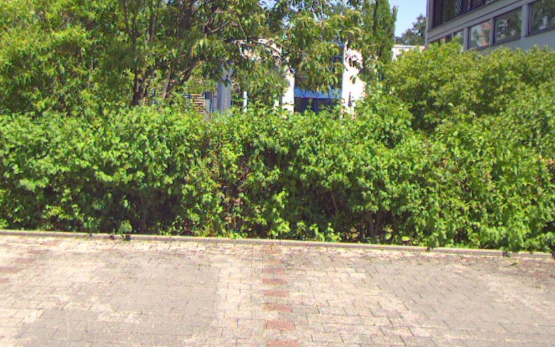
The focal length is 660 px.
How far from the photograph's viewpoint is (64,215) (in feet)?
25.2

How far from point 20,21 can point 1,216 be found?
2325 mm

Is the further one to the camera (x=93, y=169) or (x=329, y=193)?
(x=329, y=193)

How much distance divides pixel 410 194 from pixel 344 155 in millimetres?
938

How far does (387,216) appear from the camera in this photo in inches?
313

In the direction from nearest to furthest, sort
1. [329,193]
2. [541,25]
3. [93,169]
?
[93,169]
[329,193]
[541,25]

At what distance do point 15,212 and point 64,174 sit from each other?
76 cm

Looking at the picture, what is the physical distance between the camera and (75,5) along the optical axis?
853cm

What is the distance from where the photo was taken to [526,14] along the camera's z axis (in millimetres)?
20789

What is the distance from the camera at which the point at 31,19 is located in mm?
8416

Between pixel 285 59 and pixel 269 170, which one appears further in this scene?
pixel 285 59

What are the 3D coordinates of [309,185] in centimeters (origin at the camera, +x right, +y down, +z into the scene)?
(35, 13, 775)

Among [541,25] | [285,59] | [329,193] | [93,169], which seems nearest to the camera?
[93,169]

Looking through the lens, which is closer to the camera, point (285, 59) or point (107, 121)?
point (107, 121)

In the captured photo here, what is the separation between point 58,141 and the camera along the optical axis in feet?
24.2

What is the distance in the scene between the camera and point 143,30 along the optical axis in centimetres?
1006

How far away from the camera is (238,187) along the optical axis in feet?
26.1

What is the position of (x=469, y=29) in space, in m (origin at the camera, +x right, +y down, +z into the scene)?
(7.47, -5.42, 26.41)

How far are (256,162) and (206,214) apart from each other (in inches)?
33.6

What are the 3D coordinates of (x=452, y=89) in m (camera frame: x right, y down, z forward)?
(3.85, -1.82, 15.12)

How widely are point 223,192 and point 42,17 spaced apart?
128 inches

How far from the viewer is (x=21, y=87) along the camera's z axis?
797 cm

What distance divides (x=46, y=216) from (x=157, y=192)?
136 centimetres
